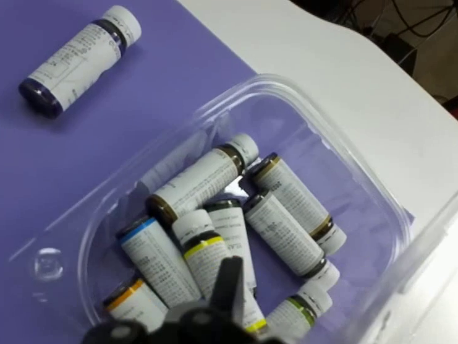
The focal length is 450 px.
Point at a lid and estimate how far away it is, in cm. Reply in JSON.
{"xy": [194, 223], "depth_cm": 25.5}
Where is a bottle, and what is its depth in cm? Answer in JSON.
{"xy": [65, 76], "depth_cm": 24.7}
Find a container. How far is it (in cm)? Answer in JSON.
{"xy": [70, 270], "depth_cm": 25.2}
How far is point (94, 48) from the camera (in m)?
0.256
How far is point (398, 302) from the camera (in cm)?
35.2
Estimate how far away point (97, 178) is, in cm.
26.7
